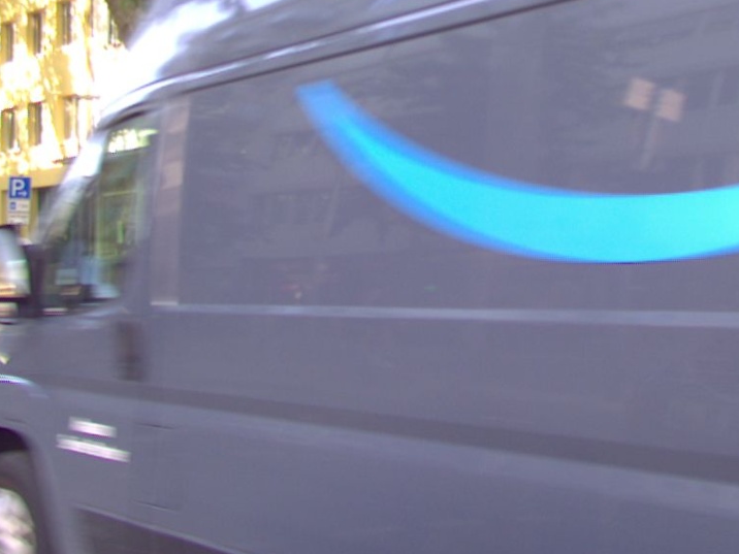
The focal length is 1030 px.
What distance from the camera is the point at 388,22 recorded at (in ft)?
8.60

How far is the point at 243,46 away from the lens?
3089 mm

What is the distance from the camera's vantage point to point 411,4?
8.38ft

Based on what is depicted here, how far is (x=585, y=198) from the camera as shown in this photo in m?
2.11

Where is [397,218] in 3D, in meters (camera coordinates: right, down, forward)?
(0.08, -0.15, 2.59)

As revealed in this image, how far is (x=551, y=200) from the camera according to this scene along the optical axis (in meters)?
2.18

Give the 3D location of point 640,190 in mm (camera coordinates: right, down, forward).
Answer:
(545, -169, 2023)

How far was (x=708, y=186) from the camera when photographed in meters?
1.90

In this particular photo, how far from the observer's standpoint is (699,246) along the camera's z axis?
1926 millimetres

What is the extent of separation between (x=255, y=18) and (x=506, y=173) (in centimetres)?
116

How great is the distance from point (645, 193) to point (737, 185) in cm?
21

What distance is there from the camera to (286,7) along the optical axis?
118 inches

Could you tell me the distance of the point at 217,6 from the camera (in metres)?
3.28

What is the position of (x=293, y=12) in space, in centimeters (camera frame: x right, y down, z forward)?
(-21, -73, 292)
